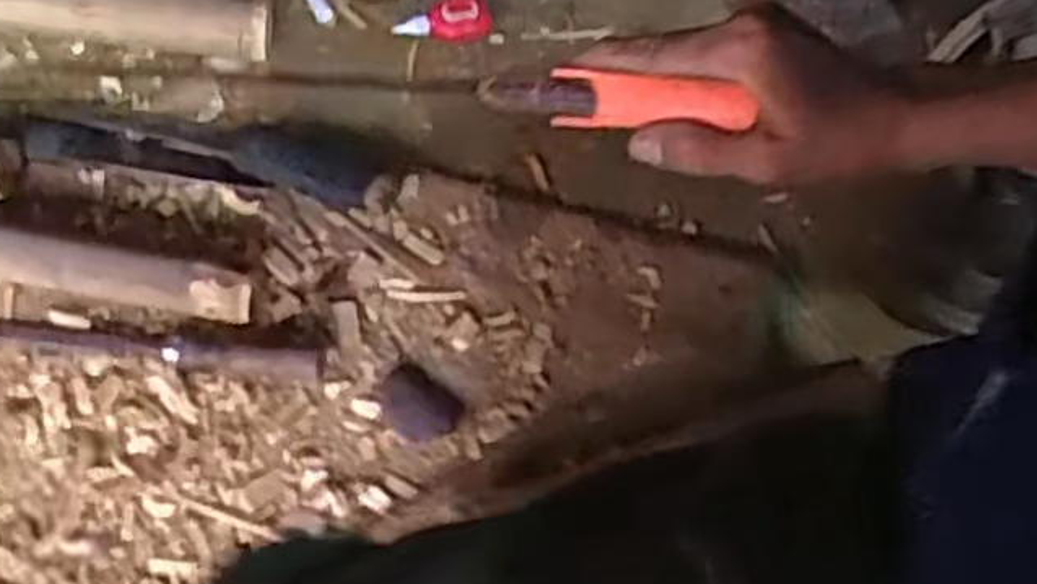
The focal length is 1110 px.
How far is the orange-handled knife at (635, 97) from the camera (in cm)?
55.8
